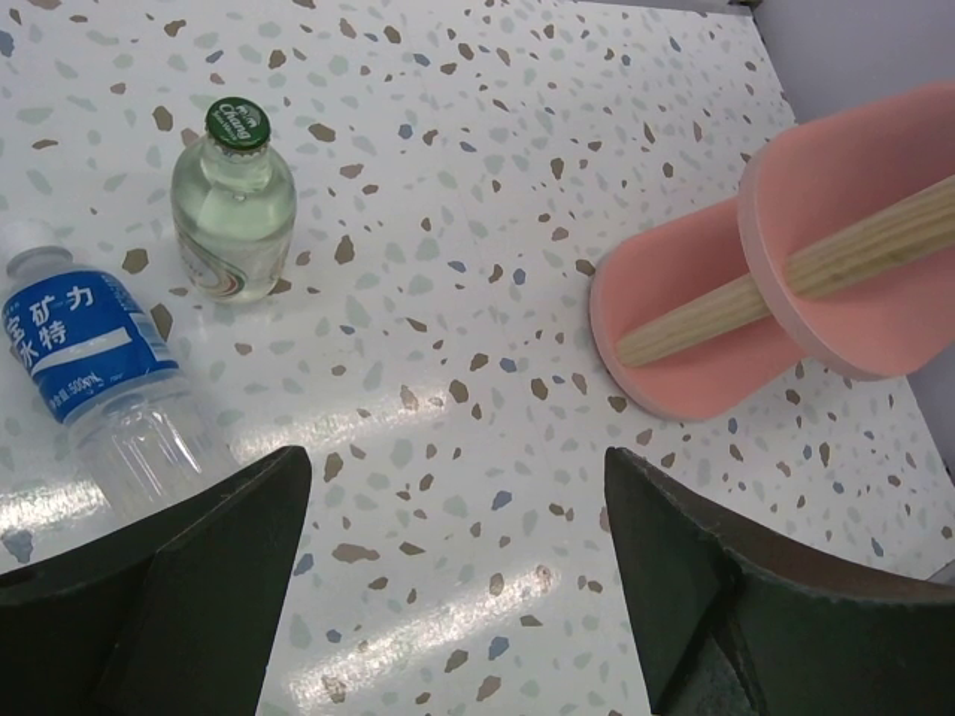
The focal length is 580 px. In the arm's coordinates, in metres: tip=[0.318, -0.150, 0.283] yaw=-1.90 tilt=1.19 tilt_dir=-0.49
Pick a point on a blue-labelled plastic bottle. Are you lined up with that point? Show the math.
Blue-labelled plastic bottle: pixel (105, 375)
Where the gripper would land if it went straight down: (316, 516)
Gap right in the picture ~ -0.123 m
Gap up in the picture ~ 0.065 m
Picture right, in the arm's axes = (cos(yaw), sin(yaw)) = (cos(-1.90), sin(-1.90)) = (-0.323, -0.946)
Picture up, in the arm's axes = (-sin(yaw), cos(yaw)) = (0.946, -0.323)
Move = gap right * picture right + gap up * picture up = -0.123 * (-0.323, -0.946) + 0.065 * (0.946, -0.323) = (0.101, 0.095) m
Goal = tip + move = (0.318, -0.150) + (0.101, 0.095) = (0.419, -0.055) m
Distance to move = sqrt(0.101**2 + 0.095**2) = 0.139 m
Lined up (within 0.02 m)? 0.139 >= 0.02, so no
